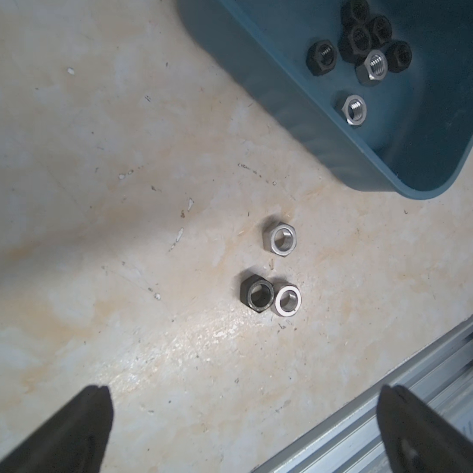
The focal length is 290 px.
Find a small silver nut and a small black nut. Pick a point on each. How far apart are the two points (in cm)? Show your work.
Small silver nut: pixel (279, 236), depth ≈ 23.4 cm
Small black nut: pixel (322, 55), depth ≈ 23.4 cm
Gap in the image plane ≈ 14.2 cm
Depth gap = 23.4 - 23.4 = 0.0 cm
Distance = sqrt(gap in the image plane^2 + depth gap^2) = sqrt(14.2^2 + 0.0^2) = 14.2 cm
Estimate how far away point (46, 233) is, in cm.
17.5
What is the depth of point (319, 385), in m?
0.26
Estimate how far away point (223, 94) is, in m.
0.21
